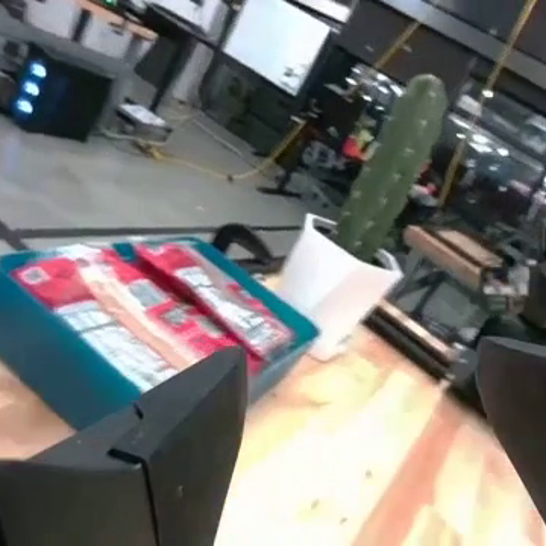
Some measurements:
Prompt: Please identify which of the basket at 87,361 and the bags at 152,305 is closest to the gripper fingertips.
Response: The basket.

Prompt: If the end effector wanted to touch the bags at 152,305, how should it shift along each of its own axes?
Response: Left by 149 mm, down by 108 mm, forward by 285 mm.

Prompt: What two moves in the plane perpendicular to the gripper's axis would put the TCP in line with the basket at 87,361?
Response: Left by 167 mm, down by 112 mm.

